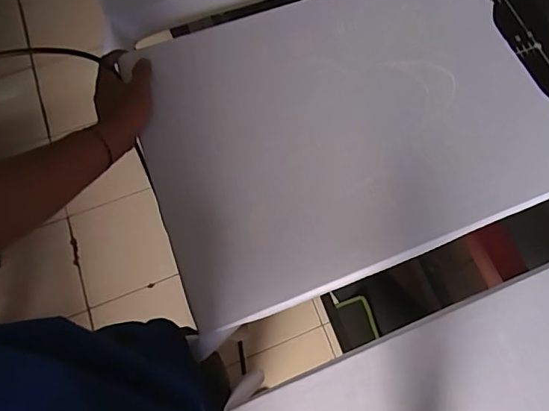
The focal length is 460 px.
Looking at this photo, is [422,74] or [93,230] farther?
[93,230]

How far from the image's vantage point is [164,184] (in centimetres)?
61.9

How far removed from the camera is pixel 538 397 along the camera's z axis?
1.569ft

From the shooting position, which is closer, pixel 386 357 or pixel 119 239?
pixel 386 357

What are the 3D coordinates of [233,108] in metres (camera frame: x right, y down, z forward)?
(-0.055, -0.135, 0.649)

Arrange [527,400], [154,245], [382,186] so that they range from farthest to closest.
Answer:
1. [154,245]
2. [382,186]
3. [527,400]

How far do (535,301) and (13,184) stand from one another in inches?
22.29

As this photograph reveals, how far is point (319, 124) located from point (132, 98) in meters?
0.245

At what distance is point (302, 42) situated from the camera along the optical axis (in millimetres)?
654

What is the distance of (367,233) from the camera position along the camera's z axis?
559 millimetres

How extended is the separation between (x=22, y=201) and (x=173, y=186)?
0.559 feet

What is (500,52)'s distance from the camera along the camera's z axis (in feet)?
2.038

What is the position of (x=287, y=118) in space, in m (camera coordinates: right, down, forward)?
(0.020, -0.120, 0.641)

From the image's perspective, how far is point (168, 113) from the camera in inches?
25.13

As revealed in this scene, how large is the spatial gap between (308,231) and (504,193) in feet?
0.816

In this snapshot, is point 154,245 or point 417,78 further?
point 154,245

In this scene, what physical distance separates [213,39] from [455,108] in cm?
34.9

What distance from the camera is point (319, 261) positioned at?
0.555 meters

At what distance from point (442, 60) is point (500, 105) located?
0.103 metres

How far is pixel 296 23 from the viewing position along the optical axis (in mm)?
664

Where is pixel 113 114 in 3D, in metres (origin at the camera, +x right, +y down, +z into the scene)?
(-0.200, -0.116, 0.613)

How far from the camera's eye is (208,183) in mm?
619

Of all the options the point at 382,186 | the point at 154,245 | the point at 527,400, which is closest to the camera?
the point at 527,400
